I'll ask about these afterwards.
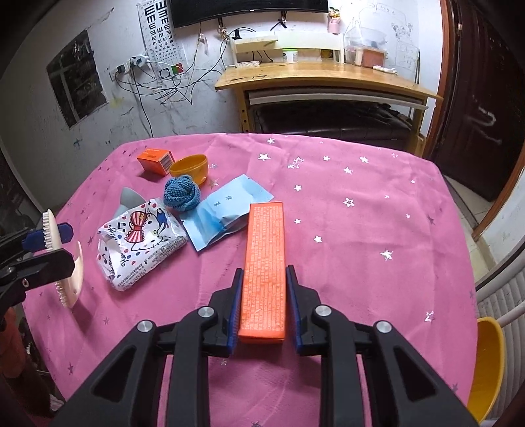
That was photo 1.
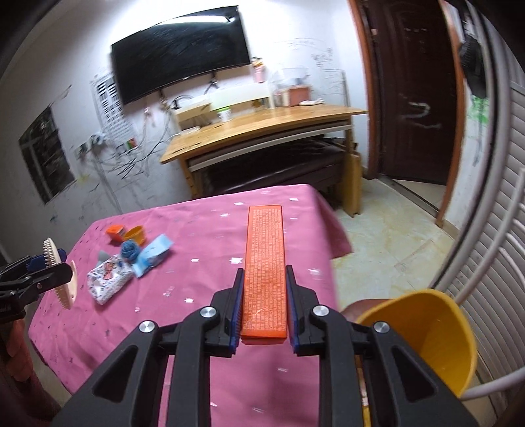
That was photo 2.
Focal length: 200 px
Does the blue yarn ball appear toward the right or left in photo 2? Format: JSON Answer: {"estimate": "left"}
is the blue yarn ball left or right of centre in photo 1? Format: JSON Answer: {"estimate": "left"}
